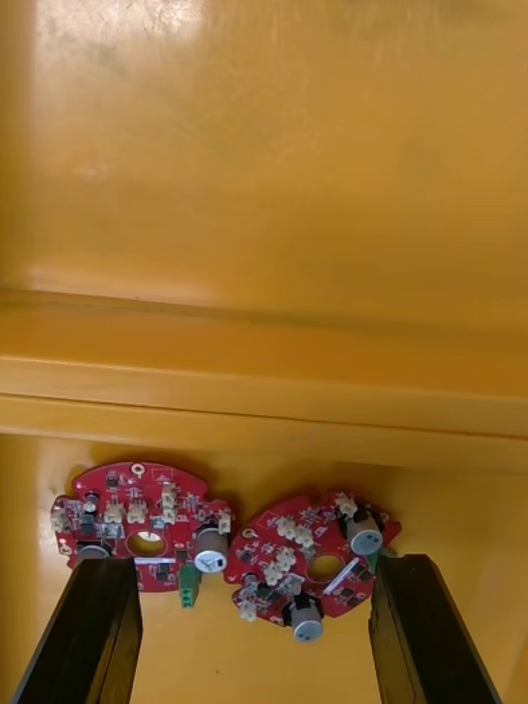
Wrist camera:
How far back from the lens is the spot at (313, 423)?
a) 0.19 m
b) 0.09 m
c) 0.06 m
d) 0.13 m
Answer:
a)
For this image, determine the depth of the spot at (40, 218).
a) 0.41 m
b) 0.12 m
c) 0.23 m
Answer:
c)
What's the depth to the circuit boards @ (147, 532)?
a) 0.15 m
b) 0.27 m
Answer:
b)
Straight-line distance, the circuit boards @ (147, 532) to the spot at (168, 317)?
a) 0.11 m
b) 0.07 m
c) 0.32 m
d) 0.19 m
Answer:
a)
